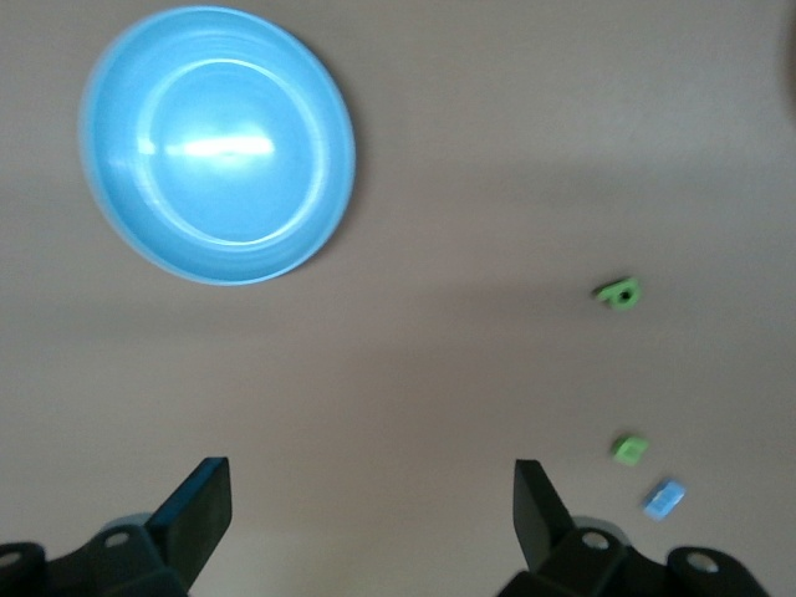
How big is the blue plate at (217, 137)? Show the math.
Real span ~ 20.0 cm
Opposite edges: (124, 237), (310, 52)
Span in pixels = sqrt((310 - 124)**2 + (237 - 52)**2) = 262 px
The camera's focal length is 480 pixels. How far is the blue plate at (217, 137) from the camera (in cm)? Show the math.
Distance from the camera = focal length * real span / span in pixels = 480 * 20.0 / 262 = 36.6 cm
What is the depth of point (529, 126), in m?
0.38
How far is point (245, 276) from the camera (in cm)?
38.8
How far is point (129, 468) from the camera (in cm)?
46.0
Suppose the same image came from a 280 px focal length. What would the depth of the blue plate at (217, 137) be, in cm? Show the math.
Distance from the camera = focal length * real span / span in pixels = 280 * 20.0 / 262 = 21.4 cm
